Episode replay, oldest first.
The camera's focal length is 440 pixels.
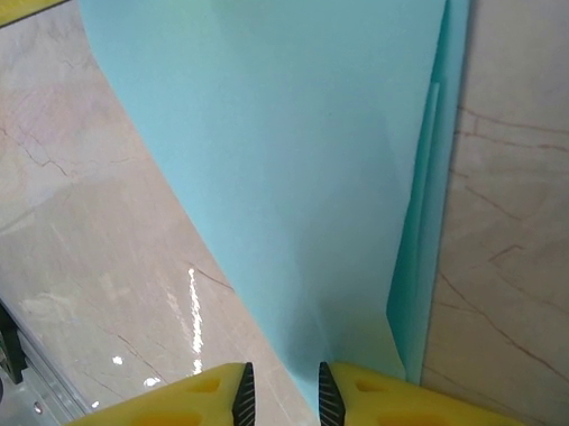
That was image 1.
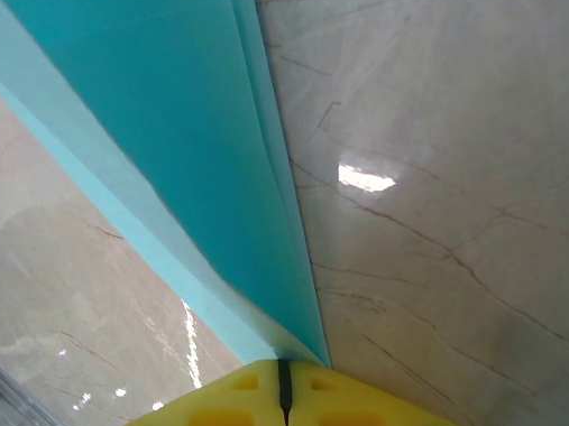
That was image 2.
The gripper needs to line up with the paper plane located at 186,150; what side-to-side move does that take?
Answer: left: 1.9cm
